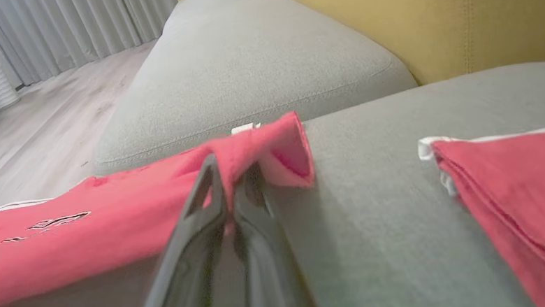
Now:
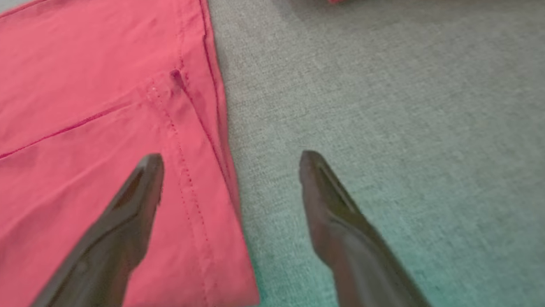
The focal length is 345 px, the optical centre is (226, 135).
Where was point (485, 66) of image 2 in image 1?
out of view
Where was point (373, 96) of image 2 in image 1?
out of view
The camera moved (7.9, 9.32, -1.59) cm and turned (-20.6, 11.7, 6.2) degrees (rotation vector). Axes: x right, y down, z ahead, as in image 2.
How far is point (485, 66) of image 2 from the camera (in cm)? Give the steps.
Same point in image 1: out of view, so can't triangulate
Estimated depth: about 13.9 cm
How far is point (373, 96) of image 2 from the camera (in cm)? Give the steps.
Same point in image 1: out of view, so can't triangulate
Estimated depth: about 14.4 cm
